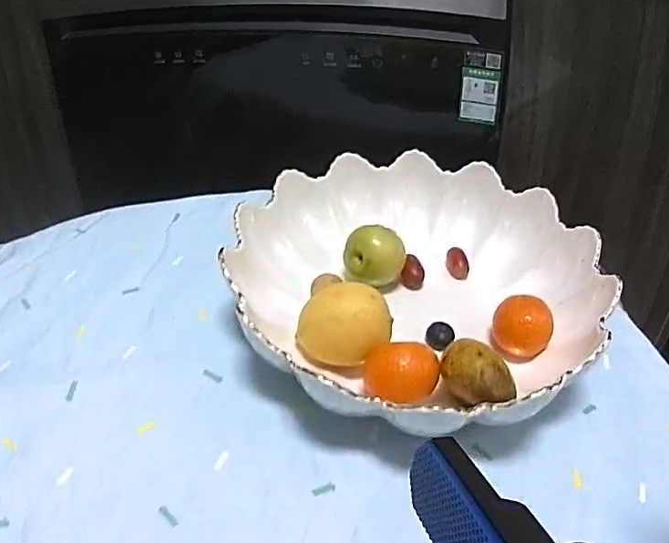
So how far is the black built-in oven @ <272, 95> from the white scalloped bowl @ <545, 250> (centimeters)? 37.9
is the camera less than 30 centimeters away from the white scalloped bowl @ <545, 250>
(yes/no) No
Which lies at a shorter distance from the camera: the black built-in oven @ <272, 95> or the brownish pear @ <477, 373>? brownish pear
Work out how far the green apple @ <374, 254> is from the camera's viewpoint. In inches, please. 16.4
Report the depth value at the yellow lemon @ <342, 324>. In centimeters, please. 34.3
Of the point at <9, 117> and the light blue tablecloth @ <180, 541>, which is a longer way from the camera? point at <9, 117>
